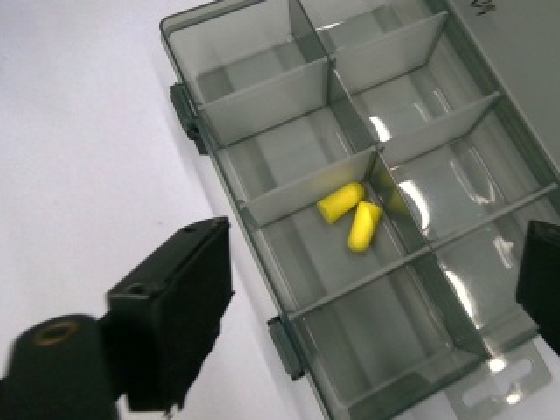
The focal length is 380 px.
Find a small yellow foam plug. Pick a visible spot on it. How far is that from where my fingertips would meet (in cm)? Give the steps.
Where the fingertips would meet: pixel (367, 232), depth ~ 11.2 cm
Small yellow foam plug: pixel (366, 217), depth ~ 18.7 cm
Ahead = object depth - fingertip depth = 18.7 - 11.2 = 7.5 cm
Right of the fingertips ~ 0.6 cm
Down from the fingertips ~ -0.3 cm
Total distance = sqrt(ahead**2 + right**2 + down**2) = sqrt(7.5**2 + 0.6**2 + (-0.3)**2) = 7.5 cm
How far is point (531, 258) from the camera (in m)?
0.09
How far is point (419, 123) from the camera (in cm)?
21.1
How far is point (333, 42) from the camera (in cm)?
22.2
